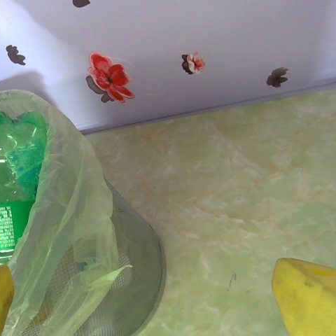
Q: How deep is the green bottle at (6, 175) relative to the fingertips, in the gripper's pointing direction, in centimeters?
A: 10.8 cm.
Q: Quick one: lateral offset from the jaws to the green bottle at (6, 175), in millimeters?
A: Left: 97 mm.
